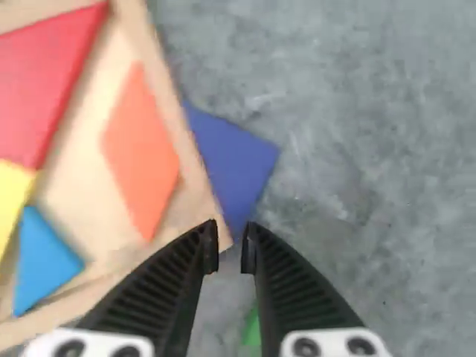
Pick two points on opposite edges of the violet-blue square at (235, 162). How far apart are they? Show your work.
Physical size: about 3.4 cm
Endpoints: (207, 172), (276, 148)
Size in the image = sqrt((276 - 207)^2 + (172 - 148)^2) = 73 px
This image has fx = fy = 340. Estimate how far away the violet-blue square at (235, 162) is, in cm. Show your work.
Distance from the camera = focal length * physical size / size in the image = 340 * 3.4 / 73 = 15.8 cm
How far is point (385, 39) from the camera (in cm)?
16.6
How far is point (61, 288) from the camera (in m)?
0.157
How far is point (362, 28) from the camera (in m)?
0.163
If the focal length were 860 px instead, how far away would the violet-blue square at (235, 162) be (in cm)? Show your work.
Distance from the camera = focal length * physical size / size in the image = 860 * 3.4 / 73 = 40.1 cm
